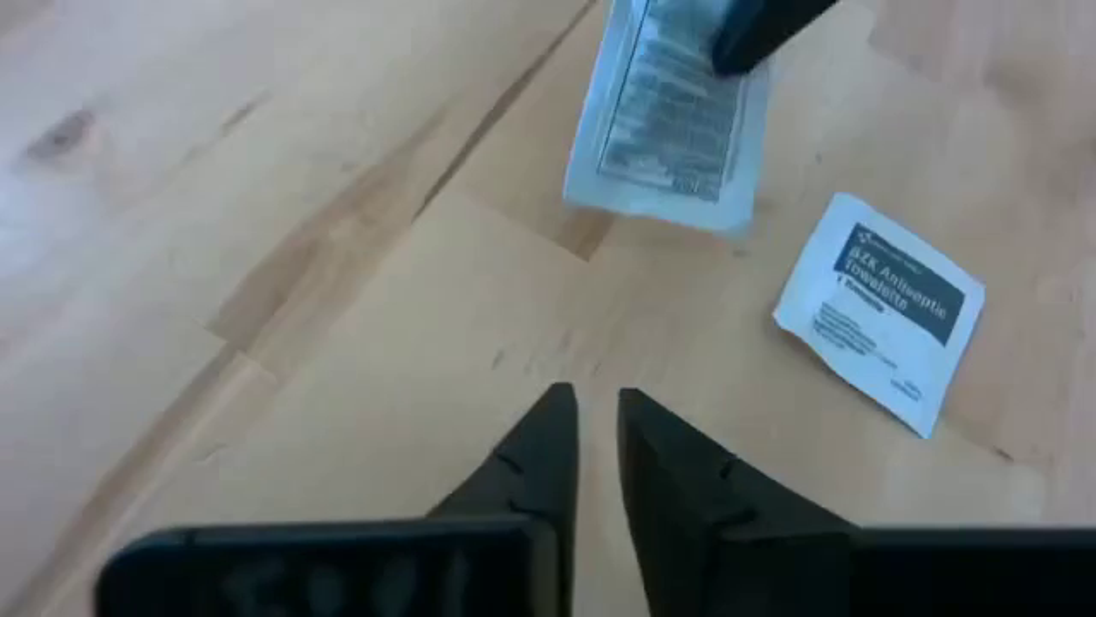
- Any idea how wide the white square packet near (881, 302) is?
(A) 3 centimetres
(B) 5 centimetres
- (B) 5 centimetres
- From where this photo was taken, how far away is the white square packet near (881, 302)?
(A) 31 centimetres
(B) 62 centimetres
(C) 15 centimetres
(D) 124 centimetres
- (C) 15 centimetres
